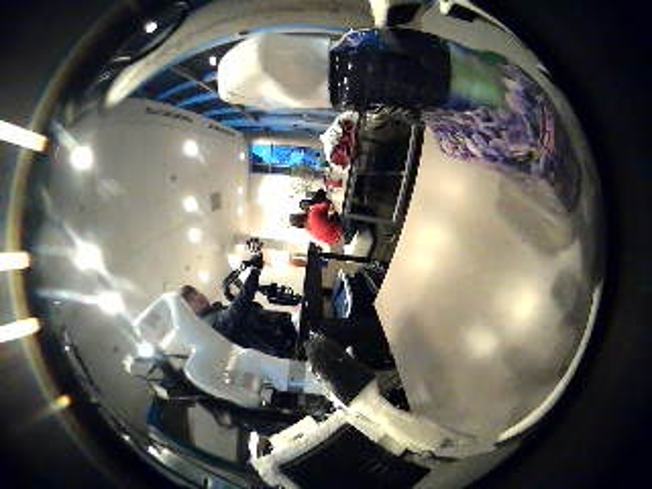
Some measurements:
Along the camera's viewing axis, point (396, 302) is 0.311 m out.
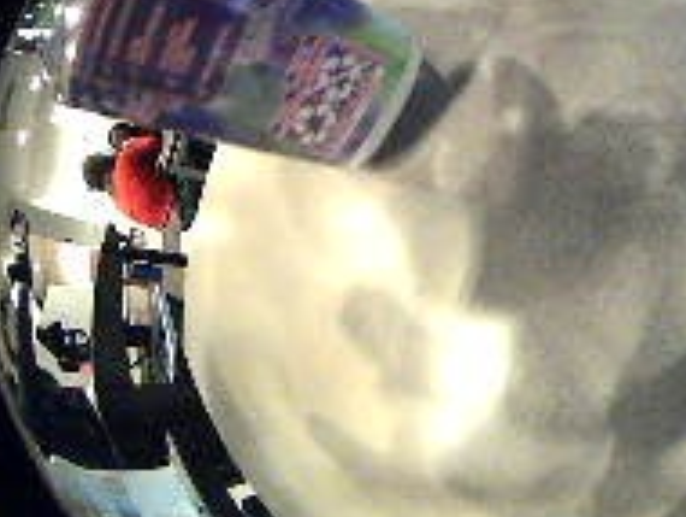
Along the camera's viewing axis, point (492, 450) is 0.075 m out.
